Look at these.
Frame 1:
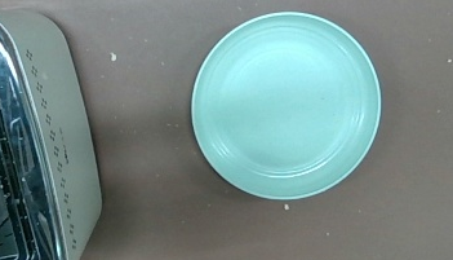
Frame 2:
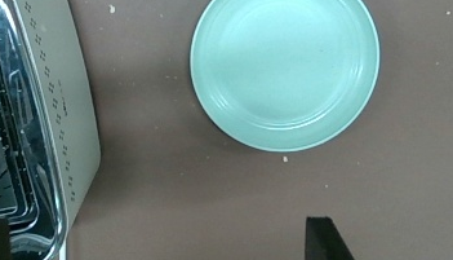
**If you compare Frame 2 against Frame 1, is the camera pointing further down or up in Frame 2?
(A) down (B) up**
A

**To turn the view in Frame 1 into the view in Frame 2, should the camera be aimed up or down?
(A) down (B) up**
A

